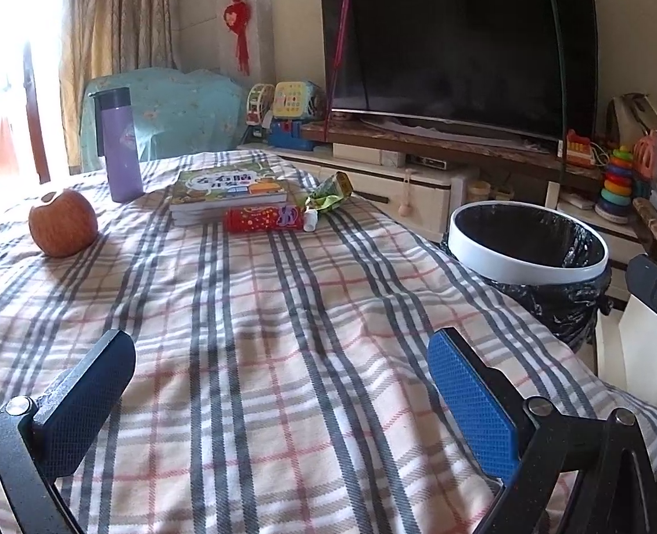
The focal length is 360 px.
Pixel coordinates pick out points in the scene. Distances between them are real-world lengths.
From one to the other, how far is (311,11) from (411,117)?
872 millimetres

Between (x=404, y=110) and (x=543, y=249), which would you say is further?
(x=404, y=110)

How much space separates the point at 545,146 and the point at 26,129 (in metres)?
3.029

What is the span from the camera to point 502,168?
110.1cm

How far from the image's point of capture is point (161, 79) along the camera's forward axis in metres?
1.805

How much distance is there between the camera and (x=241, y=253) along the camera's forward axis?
370 millimetres

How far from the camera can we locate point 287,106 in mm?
1653

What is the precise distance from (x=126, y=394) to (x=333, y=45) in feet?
5.340

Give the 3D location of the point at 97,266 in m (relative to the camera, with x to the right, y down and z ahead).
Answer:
(-0.249, 0.005, 0.334)

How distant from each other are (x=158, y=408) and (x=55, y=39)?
2580 mm

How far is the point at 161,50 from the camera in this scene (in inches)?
84.54

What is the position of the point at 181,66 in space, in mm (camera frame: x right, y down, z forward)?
(-1129, -1577, 2338)

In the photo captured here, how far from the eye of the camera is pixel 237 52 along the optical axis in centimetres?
184.3

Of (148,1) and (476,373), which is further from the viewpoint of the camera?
(148,1)

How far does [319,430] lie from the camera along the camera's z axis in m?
0.191

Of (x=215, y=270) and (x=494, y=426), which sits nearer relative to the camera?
(x=494, y=426)

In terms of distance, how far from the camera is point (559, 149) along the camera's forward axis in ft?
3.397

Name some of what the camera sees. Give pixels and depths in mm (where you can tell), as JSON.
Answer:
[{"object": "red tube-shaped packet", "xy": [264, 219], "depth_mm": 413}, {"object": "purple bottle", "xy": [118, 146], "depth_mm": 487}, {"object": "bitten apple", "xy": [63, 223], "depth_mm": 339}, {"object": "green crinkled wrapper", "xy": [329, 194]}]
